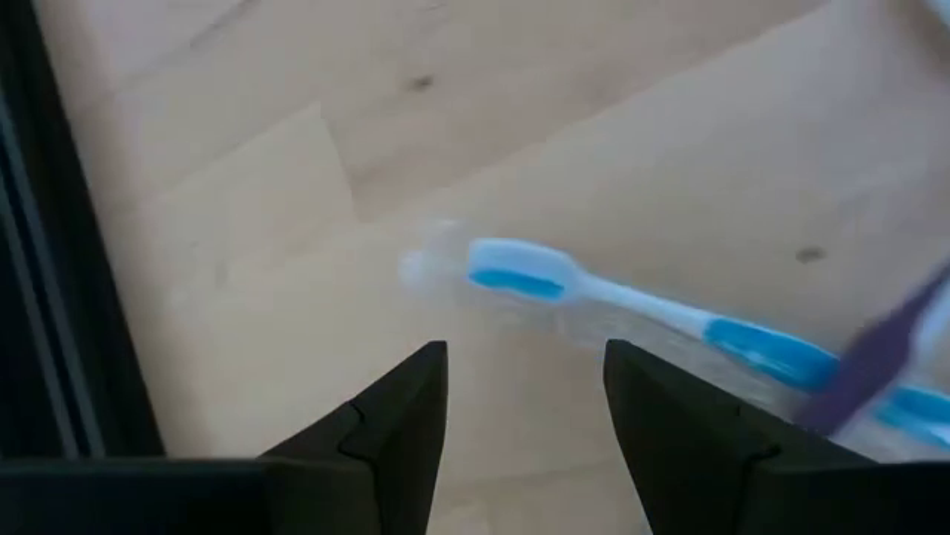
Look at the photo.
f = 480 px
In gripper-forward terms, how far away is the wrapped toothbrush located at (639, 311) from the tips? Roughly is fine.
Approx. 2 cm
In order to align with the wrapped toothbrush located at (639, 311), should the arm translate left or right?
Right
